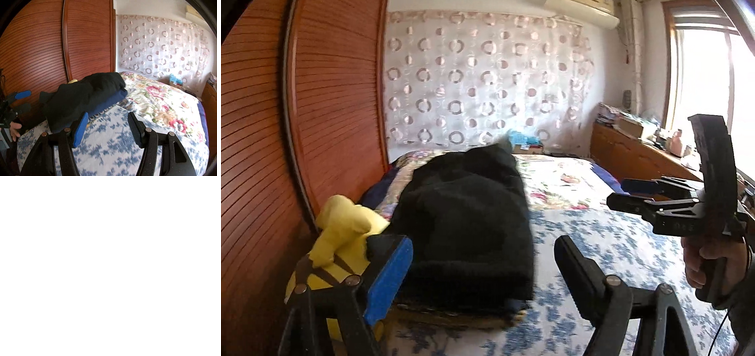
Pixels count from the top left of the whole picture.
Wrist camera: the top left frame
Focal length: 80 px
Is the point at (87, 69) less than 2 m from the camera? (Y/N)
Y

Is the blue-flowered sheet at (115, 149) less than 0.3 m from the camera? (Y/N)
Y

Is the point at (173, 71) less than 2.6 m from the camera? (Y/N)
Y

Is the point at (104, 114) less than 0.74 m from the camera? (Y/N)
Y

Is the point at (163, 78) less than 0.6 m from the camera? (Y/N)
N

Is the point at (148, 29) less than 0.9 m from the camera? (Y/N)
N

Estimate depth: the point at (140, 54).
Approx. 1.592 m

